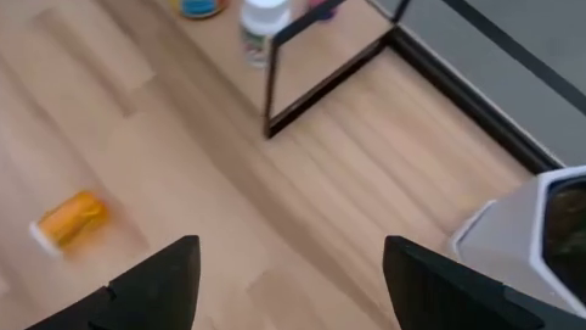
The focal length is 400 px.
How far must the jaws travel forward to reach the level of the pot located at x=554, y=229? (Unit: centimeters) 19.4 centimeters
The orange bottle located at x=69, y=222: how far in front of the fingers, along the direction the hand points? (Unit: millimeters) 263 millimeters
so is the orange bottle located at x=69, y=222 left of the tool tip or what yes
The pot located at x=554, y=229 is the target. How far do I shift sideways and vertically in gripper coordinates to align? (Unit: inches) right by 9.2 inches and down by 3.7 inches
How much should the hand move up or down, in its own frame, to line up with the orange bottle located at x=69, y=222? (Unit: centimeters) down by 12.2 centimeters
